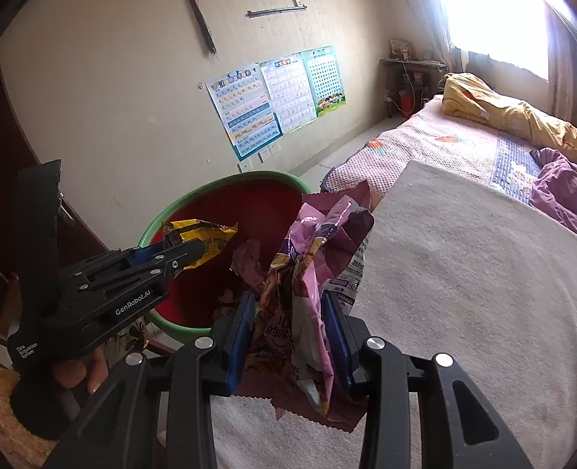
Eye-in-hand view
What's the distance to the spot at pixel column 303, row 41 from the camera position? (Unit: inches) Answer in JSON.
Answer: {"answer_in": 51.2}
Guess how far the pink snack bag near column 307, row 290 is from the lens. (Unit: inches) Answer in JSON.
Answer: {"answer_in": 3.5}
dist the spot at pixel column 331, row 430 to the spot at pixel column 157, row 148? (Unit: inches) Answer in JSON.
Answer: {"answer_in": 53.8}
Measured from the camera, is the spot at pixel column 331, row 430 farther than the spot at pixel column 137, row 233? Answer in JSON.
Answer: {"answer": false}
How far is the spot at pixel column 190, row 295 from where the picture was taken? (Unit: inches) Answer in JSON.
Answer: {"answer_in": 13.7}
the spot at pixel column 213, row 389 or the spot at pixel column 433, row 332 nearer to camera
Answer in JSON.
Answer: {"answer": "spot at pixel column 213, row 389"}
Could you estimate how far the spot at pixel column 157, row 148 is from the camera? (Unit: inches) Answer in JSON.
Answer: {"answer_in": 42.8}
